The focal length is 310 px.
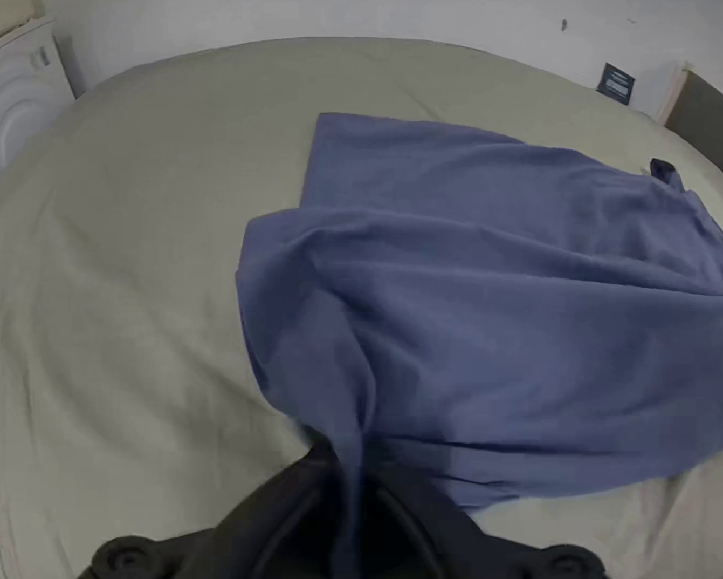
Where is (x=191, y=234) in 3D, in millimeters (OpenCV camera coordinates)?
(-113, -38, 182)

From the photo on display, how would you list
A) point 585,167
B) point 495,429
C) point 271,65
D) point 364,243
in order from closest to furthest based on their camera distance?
point 495,429 < point 364,243 < point 585,167 < point 271,65

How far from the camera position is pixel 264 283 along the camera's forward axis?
0.511 ft

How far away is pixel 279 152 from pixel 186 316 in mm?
158

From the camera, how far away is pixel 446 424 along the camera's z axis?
0.464ft

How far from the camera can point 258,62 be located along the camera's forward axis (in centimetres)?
44.7

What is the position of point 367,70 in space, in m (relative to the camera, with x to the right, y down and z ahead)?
(0.012, -0.341, 0.400)

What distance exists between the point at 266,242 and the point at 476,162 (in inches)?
7.00

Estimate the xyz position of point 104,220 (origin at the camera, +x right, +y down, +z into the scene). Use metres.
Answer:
(-0.212, -0.063, 0.192)

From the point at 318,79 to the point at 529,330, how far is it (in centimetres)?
40.9

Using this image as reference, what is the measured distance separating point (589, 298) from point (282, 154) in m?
0.25

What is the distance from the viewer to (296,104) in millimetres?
301

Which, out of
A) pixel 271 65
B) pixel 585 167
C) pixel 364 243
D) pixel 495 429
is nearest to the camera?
pixel 495 429

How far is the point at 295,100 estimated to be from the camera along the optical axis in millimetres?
310

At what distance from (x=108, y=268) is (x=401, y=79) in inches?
16.80

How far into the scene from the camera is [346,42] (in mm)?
580

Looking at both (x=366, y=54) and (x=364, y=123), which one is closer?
(x=364, y=123)

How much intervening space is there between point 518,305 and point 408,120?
22.1 centimetres

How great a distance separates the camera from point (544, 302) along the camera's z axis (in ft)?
0.54

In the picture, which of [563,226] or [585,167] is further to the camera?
[585,167]

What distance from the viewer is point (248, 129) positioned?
26.5cm

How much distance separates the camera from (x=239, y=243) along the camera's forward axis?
0.585 feet

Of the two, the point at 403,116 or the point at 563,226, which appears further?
the point at 403,116
